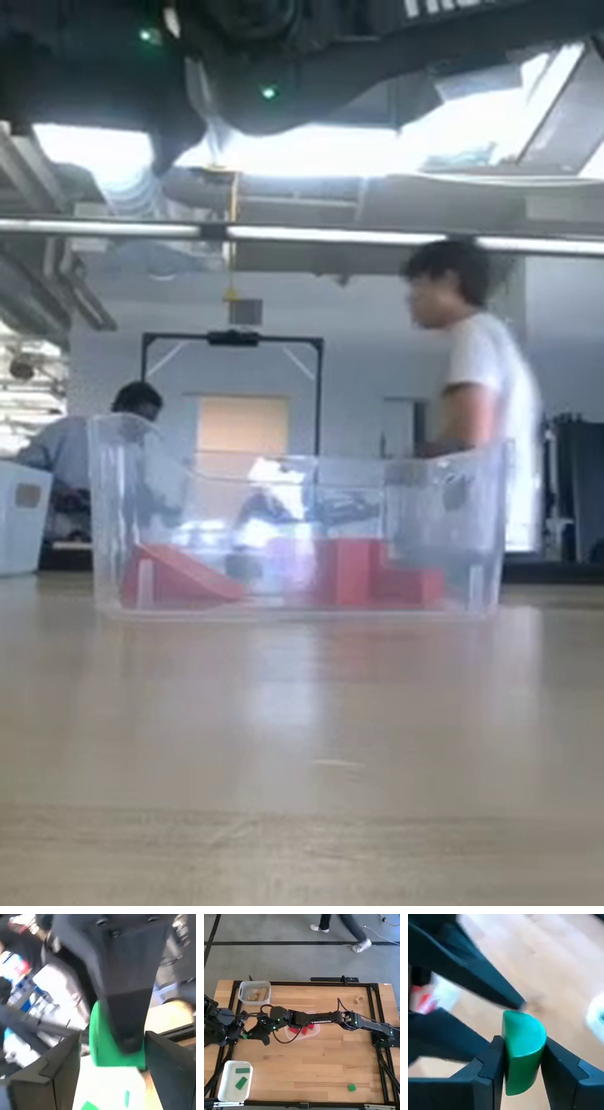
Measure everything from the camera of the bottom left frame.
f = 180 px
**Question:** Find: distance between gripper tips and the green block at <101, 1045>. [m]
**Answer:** About 0.011 meters.

